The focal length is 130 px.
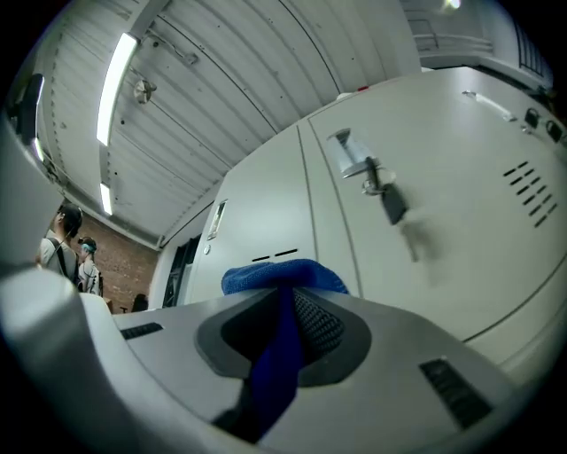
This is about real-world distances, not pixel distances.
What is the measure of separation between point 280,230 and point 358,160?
123 mm

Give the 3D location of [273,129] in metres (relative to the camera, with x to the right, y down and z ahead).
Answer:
(-0.125, -0.946, 1.206)

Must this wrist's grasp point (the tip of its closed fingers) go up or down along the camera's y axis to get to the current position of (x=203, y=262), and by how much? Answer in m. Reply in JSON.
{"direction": "down", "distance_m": 0.026}

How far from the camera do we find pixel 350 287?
8.9 cm

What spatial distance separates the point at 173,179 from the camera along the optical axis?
1.614m

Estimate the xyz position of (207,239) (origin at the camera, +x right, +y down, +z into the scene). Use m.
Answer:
(-0.169, 0.037, 0.266)

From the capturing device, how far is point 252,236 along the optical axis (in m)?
0.181

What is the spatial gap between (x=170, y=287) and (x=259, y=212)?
3.924 meters

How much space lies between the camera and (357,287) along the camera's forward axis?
0.281 ft

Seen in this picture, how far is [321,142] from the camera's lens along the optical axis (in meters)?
0.196

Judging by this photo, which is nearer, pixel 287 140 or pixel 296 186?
pixel 296 186

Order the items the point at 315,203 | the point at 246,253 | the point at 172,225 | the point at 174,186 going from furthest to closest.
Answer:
the point at 172,225 > the point at 174,186 > the point at 246,253 > the point at 315,203

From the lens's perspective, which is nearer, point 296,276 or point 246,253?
point 296,276

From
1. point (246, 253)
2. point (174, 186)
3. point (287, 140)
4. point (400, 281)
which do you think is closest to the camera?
point (400, 281)

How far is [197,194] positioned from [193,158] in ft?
2.286

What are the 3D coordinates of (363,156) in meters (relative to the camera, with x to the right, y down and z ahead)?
(0.091, -0.077, 0.134)

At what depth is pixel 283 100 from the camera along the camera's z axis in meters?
0.964

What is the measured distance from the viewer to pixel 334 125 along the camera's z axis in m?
0.200

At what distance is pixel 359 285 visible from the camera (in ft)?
0.281

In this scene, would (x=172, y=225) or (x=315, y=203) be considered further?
(x=172, y=225)

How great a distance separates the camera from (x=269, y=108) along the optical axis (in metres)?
1.023

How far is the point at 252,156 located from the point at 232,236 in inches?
10.18

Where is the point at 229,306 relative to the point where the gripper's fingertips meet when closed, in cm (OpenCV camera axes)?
(-2.5, -0.5, -4.0)

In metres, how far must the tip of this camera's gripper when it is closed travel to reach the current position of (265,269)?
0.017

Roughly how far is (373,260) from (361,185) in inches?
2.90

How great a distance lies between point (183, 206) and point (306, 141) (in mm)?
2719

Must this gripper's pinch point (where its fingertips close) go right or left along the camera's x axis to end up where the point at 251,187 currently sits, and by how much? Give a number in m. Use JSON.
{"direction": "left", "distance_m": 0.061}
